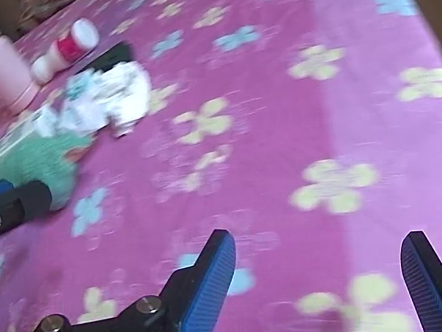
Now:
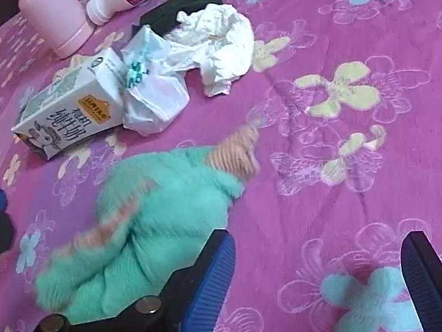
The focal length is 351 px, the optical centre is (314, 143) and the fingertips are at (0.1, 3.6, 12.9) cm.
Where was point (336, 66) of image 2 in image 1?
[204, 103]
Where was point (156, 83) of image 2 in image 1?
[79, 130]
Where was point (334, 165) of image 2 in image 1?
[193, 177]
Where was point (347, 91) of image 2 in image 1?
[209, 122]
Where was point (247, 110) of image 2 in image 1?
[141, 145]
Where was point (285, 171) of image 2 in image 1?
[161, 185]
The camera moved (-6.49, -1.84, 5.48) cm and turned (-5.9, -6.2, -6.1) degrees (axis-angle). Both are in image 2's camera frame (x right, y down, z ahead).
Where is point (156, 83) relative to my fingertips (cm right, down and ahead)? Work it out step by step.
Match in image 1: (79, 130)
Lens distortion: too large to triangulate
Depth by eye: about 19.9 cm
Right of the camera: about -9.8 cm
Down from the camera: about -3.7 cm
Offset = (right, down, depth) - fingertips = (-9.8, -3.7, 19.9) - (0.1, 3.6, 12.9) = (-9.9, -7.3, 7.0) cm
Is that point where the fingertips would close? no
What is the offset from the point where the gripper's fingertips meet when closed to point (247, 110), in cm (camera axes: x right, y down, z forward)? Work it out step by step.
Match in image 1: (141, 145)
Lens distortion: too large to triangulate
Depth by eye: about 20.6 cm
Right of the camera = (x - centre x) * depth / focal length = (247 - 314) * 20.6 / 351 = -3.9 cm
Down from the camera = (y - centre y) * depth / focal length = (110 - 143) * 20.6 / 351 = -1.9 cm
Offset = (right, down, depth) - fingertips = (-3.9, -1.9, 20.6) - (0.1, 3.6, 12.9) = (-4.0, -5.5, 7.7) cm
Is that point where the fingertips would close? no
